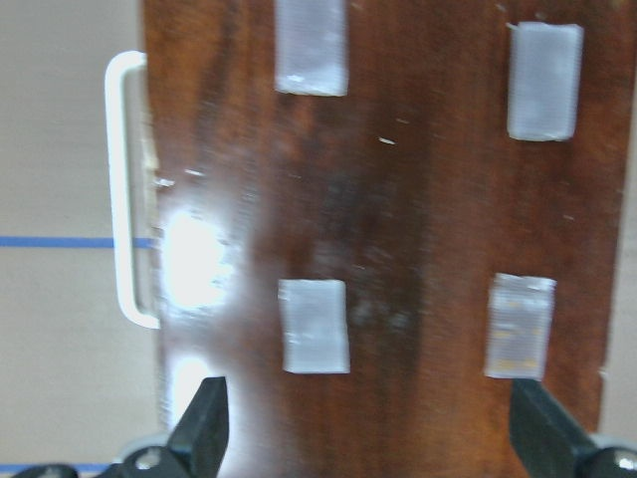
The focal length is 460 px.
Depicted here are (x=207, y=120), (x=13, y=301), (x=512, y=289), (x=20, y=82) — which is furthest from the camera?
(x=13, y=301)

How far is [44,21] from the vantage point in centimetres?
41.4

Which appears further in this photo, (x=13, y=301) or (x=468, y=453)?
(x=13, y=301)

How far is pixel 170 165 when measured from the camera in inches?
9.25

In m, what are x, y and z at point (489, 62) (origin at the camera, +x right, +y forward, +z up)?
(0.086, 0.237, 0.092)

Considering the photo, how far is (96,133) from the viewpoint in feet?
1.414

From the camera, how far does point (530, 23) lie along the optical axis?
0.236m

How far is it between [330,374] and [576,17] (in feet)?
0.751

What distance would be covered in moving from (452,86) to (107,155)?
13.09 inches

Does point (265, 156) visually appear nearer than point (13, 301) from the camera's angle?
Yes

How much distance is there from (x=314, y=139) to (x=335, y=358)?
11.9 centimetres

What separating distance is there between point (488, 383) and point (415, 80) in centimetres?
17.4

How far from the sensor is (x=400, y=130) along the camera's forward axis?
0.240 meters

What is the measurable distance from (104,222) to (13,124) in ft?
0.390

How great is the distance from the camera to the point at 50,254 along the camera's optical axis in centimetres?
44.3

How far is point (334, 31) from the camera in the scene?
22.9cm

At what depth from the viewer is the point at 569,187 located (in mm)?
251

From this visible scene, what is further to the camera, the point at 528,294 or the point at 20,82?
the point at 20,82

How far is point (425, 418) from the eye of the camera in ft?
0.872

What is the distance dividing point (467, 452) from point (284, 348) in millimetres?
127

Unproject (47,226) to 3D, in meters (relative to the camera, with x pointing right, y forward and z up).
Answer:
(-0.261, 0.440, 0.014)

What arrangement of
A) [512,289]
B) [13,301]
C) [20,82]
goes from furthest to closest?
[13,301] → [20,82] → [512,289]

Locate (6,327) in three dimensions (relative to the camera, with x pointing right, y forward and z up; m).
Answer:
(-0.308, 0.450, -0.085)
